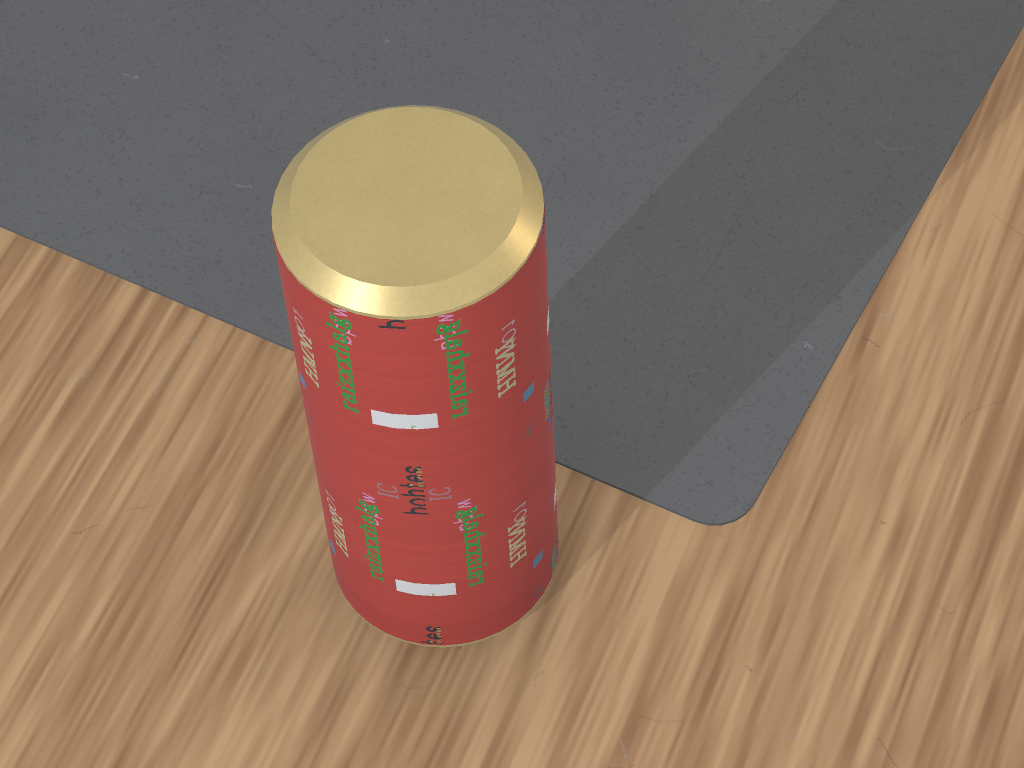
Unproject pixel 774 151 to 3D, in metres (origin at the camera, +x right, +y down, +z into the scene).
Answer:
(0.069, -0.061, 0.660)

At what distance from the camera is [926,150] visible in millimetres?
658

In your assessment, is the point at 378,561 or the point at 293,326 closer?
the point at 293,326

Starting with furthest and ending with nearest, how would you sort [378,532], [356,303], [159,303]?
[159,303] > [378,532] > [356,303]

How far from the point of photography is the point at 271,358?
62.8 centimetres

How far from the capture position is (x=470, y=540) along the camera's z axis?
53.8cm

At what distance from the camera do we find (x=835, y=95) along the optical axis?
2.199ft

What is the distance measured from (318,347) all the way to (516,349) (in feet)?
0.128

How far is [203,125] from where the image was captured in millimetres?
672

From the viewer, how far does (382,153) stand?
19.25 inches

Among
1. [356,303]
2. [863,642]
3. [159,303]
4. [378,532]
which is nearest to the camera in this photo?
[356,303]

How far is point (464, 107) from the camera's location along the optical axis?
67.3 cm

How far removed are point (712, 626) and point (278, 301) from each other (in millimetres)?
143

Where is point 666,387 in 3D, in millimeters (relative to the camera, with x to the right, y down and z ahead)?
(38, 1, 617)

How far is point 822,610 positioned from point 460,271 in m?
0.154

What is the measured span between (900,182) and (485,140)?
194 mm

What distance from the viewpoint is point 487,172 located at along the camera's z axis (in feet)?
1.592

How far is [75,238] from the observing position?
0.651m

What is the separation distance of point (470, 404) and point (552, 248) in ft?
0.497

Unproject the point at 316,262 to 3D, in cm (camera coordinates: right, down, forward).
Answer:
(-3.7, -2.3, 47.5)

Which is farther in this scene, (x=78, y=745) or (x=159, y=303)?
(x=159, y=303)
